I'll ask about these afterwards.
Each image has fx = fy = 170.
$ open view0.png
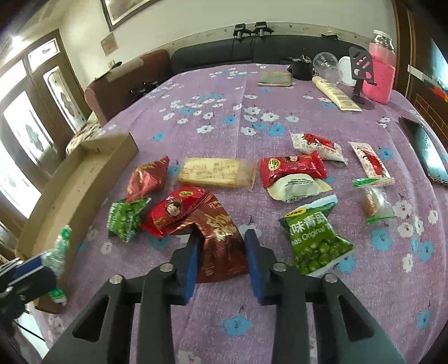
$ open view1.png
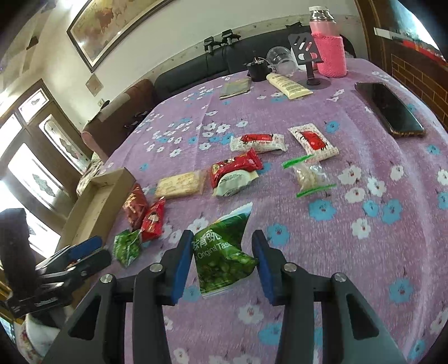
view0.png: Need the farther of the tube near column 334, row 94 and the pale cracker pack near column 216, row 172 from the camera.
the tube
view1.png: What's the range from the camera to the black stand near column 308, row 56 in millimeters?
251 millimeters
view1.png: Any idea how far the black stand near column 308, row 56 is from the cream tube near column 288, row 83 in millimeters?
88 millimeters
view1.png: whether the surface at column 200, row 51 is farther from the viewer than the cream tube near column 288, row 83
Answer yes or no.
yes
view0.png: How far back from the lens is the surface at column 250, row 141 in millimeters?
217 millimeters
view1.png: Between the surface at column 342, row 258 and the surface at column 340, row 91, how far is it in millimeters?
301 millimeters
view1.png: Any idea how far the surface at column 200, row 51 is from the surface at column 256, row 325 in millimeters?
1877 millimeters
